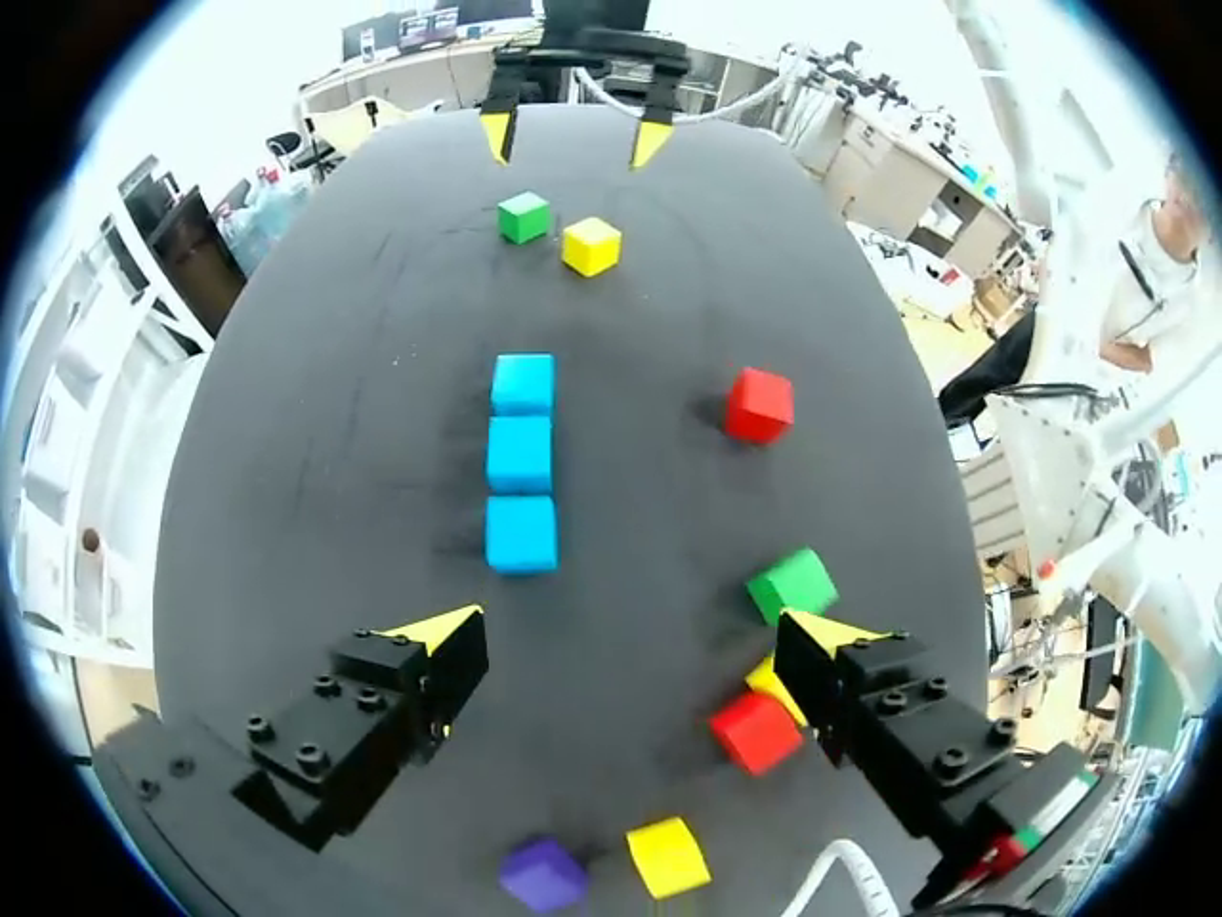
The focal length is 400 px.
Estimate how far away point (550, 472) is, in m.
0.197
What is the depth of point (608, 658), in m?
0.184
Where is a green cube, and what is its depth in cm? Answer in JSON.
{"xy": [795, 583], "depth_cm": 18.1}
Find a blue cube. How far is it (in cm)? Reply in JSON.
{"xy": [520, 526], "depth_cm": 17.4}
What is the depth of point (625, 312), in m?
0.267
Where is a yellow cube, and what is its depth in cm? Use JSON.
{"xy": [592, 239], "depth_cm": 25.1}
